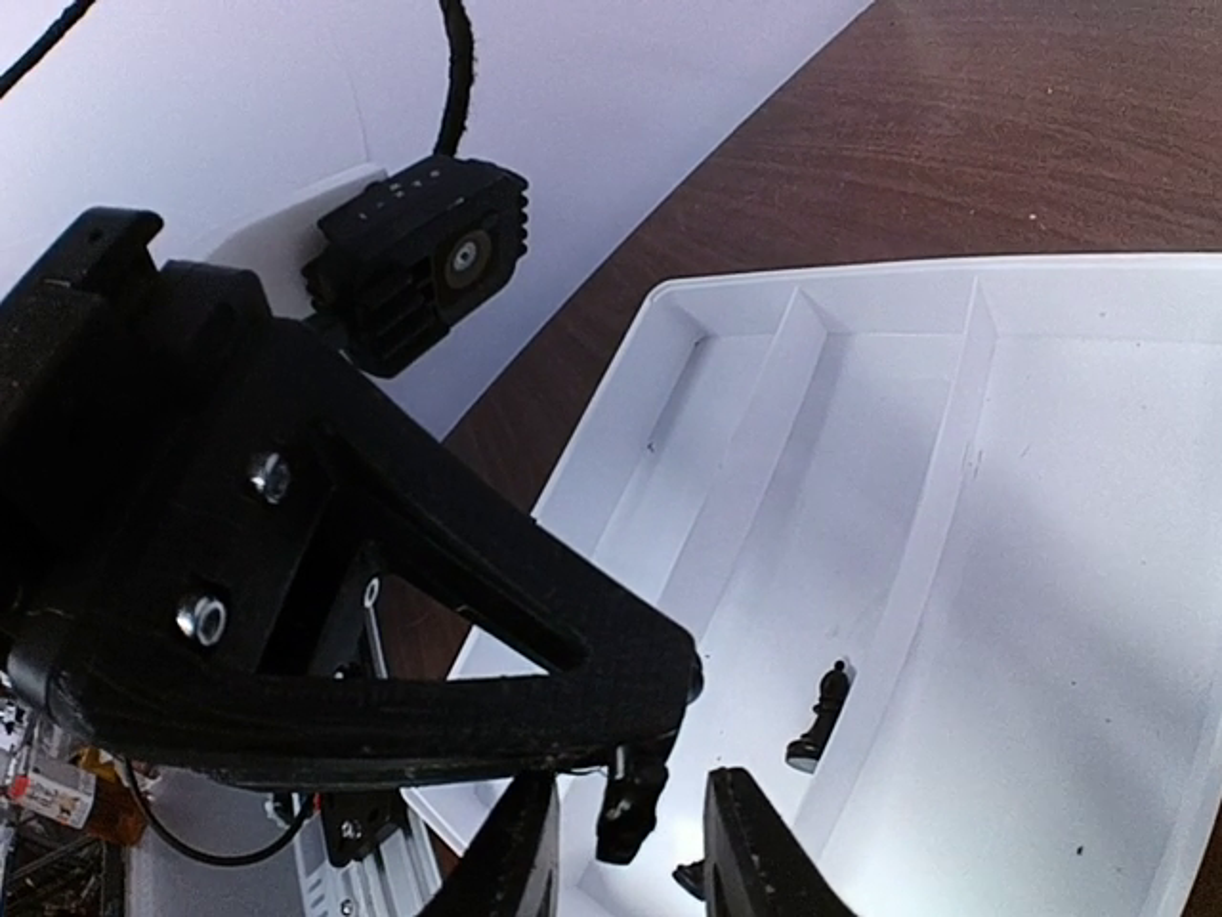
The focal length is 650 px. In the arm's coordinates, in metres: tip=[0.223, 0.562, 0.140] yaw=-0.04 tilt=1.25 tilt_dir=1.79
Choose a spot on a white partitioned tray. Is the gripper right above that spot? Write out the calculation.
White partitioned tray: at (936, 476)
Where the gripper would land: (630, 801)
Gap right in the image ≈ 0.054 m
Gap up in the image ≈ 0.101 m
Image right, in the arm's axes = (cos(yaw), sin(yaw)) = (cos(-0.04), sin(-0.04)) = (0.999, -0.040)
Image up, in the arm's axes = (-sin(yaw), cos(yaw)) = (0.040, 0.999)
Move = gap right * image right + gap up * image up = 0.054 * (0.999, -0.040) + 0.101 * (0.040, 0.999) = (0.058, 0.099) m
Target = tip + move = (0.223, 0.562) + (0.058, 0.099) = (0.281, 0.661) m
Distance to move = sqrt(0.058^2 + 0.099^2) = 0.115 m
Lined up (within 0.02 m)? 0.115 >= 0.02, so no
